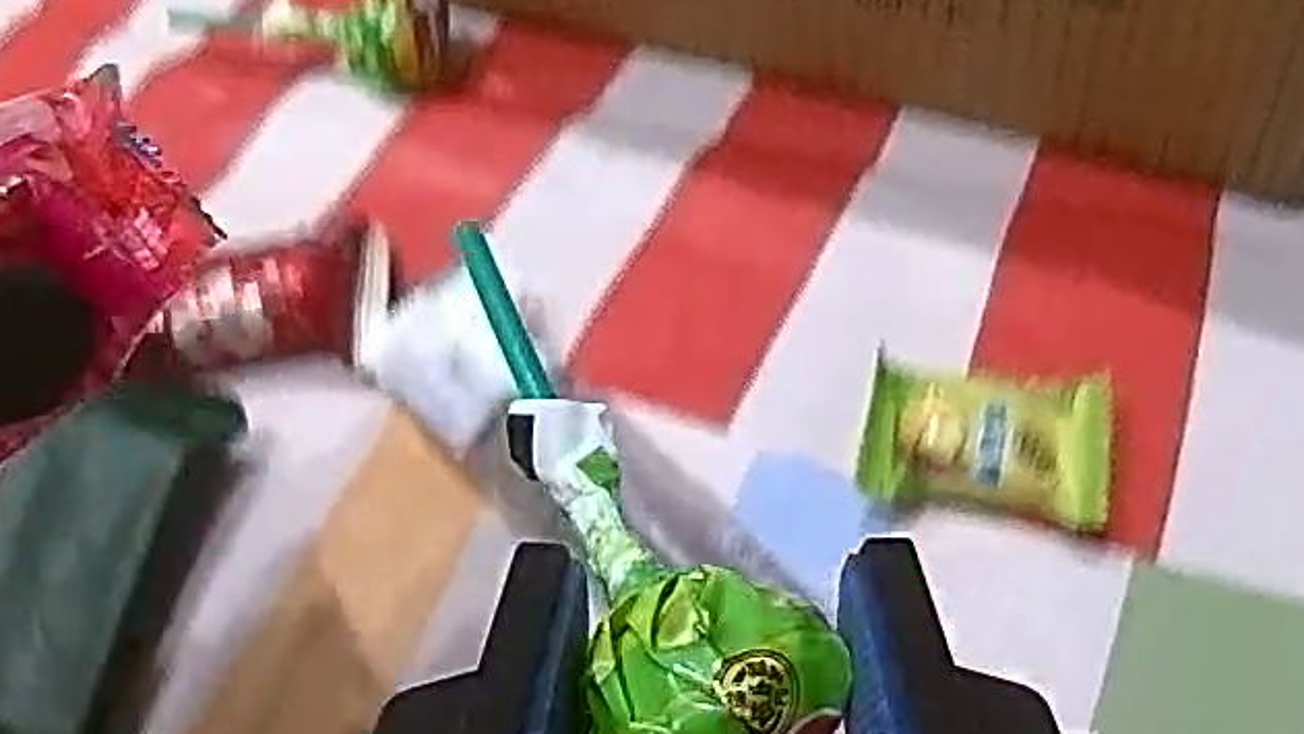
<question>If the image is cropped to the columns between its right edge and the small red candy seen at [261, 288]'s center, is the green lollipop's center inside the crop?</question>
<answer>yes</answer>
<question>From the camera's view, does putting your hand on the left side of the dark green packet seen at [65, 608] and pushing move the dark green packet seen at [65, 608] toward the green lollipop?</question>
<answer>yes</answer>
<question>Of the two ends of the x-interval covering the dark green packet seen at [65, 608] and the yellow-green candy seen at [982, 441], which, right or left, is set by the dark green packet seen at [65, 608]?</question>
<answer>left</answer>
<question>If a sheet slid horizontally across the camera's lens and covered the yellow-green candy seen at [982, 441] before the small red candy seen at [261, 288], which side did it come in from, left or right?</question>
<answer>right</answer>
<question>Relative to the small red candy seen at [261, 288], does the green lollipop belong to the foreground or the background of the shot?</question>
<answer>the foreground</answer>
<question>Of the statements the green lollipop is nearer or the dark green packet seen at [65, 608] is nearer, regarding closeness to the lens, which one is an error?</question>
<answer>the dark green packet is nearer</answer>
